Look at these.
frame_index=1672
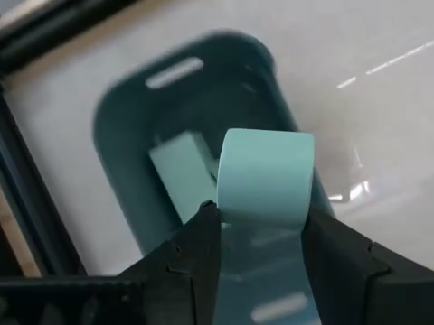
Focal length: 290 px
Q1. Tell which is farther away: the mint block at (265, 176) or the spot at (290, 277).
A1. spot at (290, 277)

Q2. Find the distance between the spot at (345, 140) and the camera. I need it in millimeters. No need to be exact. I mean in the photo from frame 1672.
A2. 195

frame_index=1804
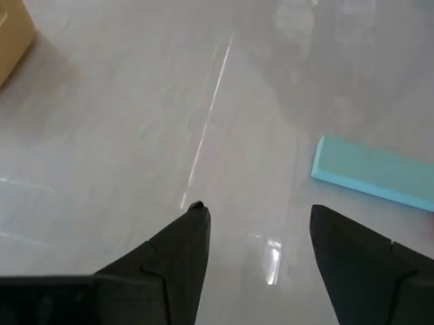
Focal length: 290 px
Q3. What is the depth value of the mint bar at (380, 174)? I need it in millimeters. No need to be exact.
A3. 192

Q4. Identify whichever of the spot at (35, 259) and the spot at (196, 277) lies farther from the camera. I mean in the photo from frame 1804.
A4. spot at (35, 259)

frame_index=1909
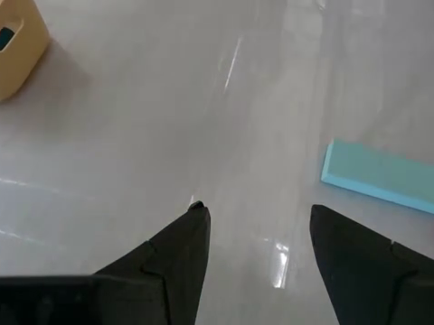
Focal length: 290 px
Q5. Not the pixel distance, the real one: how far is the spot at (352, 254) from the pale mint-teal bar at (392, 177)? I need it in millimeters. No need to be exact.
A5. 145

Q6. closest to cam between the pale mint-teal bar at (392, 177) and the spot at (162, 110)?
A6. pale mint-teal bar at (392, 177)

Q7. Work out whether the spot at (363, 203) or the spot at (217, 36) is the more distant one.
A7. spot at (217, 36)

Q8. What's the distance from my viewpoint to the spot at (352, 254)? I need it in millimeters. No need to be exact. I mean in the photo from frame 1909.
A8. 73

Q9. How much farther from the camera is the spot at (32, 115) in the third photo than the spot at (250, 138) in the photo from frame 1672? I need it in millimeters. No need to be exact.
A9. 133

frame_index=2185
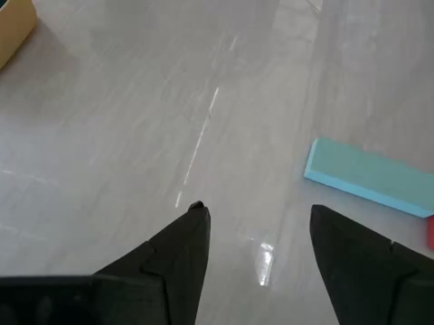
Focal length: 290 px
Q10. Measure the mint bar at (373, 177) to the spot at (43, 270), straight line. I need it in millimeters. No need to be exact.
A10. 221

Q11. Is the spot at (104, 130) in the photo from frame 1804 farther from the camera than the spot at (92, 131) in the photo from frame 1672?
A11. Yes

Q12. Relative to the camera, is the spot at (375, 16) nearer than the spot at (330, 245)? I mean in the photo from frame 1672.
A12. No

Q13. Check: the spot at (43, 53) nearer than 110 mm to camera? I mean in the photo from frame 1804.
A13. No

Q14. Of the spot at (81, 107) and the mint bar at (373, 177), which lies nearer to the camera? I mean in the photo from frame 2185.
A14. mint bar at (373, 177)

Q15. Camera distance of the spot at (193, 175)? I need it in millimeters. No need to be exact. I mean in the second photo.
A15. 210

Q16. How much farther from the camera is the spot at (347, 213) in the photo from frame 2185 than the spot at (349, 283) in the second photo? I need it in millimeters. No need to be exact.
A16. 125

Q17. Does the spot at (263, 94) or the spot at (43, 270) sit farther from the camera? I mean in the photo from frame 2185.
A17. spot at (263, 94)

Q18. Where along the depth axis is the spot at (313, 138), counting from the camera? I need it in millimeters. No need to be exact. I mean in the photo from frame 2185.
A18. 222

